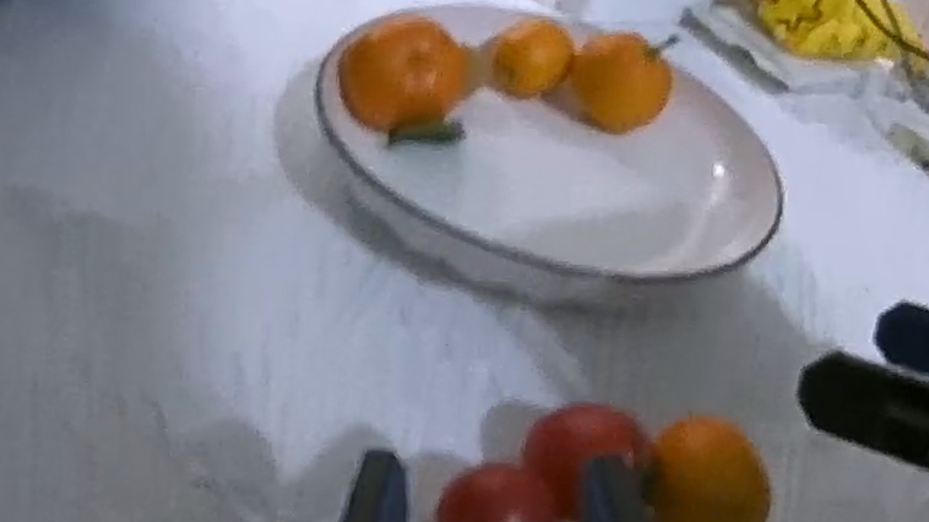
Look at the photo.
### In relation to the orange seen at 406,71, is the white plate seen at 555,210 right or left in the image?
Right.

### if the fingers only open to 8.9cm, is the orange seen at 406,71 narrow enough for them? Reply YES or NO.
YES.

### Moving the orange seen at 406,71 toward the white plate seen at 555,210: up or down, as seen in the picture?
Down.

